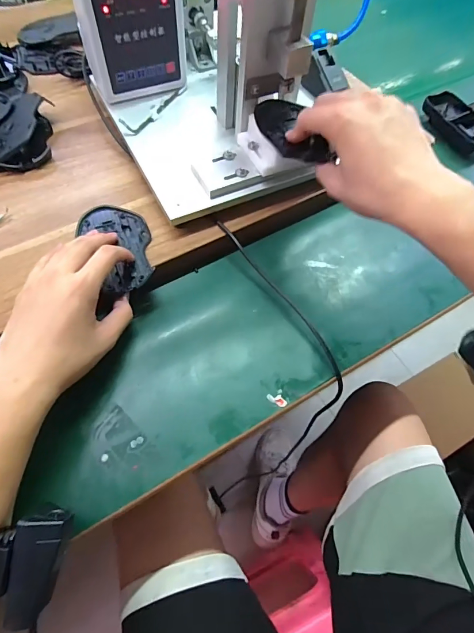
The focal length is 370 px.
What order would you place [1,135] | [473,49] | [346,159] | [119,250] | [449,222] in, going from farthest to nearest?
1. [473,49]
2. [1,135]
3. [119,250]
4. [346,159]
5. [449,222]

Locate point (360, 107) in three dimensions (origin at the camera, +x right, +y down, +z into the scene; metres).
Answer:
(0.093, -0.158, 0.285)

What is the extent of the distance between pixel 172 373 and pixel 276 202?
0.731 feet

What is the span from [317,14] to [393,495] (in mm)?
1211

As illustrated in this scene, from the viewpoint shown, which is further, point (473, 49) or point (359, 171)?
point (473, 49)

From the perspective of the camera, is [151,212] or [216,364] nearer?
[216,364]

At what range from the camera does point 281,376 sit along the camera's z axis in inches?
14.25

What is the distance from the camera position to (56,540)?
0.253 m

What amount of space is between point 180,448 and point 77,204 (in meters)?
0.288

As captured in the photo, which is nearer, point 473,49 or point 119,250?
point 119,250

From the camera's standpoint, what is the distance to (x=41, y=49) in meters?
0.558

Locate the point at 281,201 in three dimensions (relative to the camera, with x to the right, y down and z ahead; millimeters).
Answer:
(50, -130, 424)

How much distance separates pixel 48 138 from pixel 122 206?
162 millimetres

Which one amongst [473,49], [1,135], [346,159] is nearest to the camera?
[346,159]

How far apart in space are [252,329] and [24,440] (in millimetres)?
219

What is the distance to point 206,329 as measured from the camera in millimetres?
378

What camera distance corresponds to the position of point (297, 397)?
1.152 feet

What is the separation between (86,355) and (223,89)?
32.6cm

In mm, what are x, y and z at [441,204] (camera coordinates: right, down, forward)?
(146, -80, 269)

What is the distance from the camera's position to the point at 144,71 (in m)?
0.450

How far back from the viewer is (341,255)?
435mm

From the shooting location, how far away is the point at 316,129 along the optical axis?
1.015 feet

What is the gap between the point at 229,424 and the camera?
33.6 centimetres
